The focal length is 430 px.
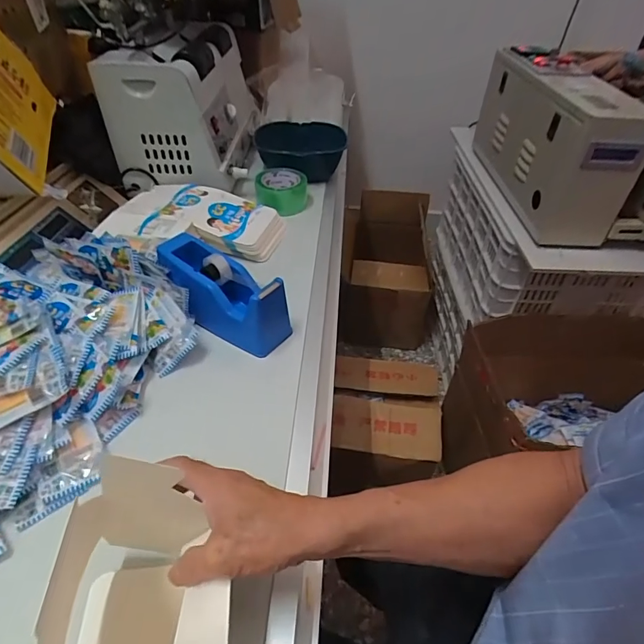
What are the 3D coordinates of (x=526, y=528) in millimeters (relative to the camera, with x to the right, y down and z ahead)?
(153, 155, 324)

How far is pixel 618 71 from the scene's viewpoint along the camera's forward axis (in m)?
1.179

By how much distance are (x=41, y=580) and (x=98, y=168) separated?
723 millimetres

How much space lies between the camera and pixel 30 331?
1.607ft

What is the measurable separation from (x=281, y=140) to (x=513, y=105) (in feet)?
2.031

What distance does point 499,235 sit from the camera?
3.307 ft

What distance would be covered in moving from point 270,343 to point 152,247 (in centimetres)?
25.9

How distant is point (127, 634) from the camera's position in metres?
0.358

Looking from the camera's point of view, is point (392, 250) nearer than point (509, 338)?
No

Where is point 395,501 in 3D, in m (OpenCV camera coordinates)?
(0.056, 0.136, 0.327)

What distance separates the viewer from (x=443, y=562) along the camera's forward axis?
0.331 m

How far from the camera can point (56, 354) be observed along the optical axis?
0.479 m

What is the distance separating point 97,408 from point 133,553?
163 millimetres

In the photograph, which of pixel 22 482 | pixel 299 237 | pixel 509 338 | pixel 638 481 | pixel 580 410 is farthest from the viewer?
pixel 580 410

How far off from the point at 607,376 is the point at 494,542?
1.086 metres

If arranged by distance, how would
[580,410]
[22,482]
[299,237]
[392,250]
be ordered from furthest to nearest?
[392,250], [580,410], [299,237], [22,482]

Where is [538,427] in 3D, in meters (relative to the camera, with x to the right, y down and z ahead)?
(0.570, 0.278, 1.137)

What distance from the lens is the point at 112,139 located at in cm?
82.1

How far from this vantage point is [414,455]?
923mm

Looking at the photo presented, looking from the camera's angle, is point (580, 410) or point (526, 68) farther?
point (580, 410)

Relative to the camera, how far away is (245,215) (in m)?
0.792

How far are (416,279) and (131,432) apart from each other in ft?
3.658

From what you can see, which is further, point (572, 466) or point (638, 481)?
point (572, 466)
